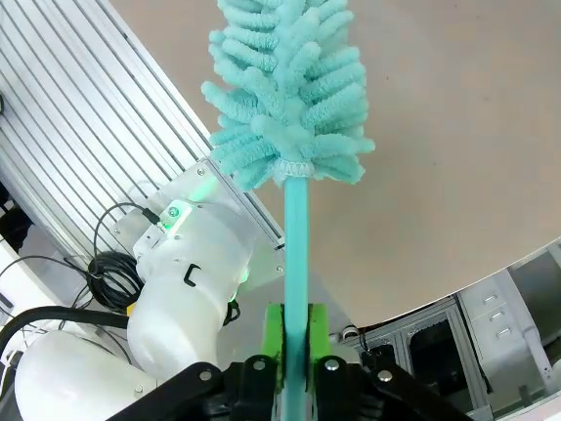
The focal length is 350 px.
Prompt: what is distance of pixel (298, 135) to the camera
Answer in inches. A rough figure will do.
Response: Roughly 5 inches

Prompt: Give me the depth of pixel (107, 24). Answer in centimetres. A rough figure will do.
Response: Roughly 42 centimetres

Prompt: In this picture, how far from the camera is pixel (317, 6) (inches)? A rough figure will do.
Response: Roughly 5 inches

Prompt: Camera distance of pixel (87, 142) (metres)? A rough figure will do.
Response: Roughly 0.52 metres

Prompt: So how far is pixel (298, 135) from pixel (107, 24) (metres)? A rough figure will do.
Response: Roughly 0.46 metres

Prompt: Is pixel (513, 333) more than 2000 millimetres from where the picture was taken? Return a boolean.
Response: False

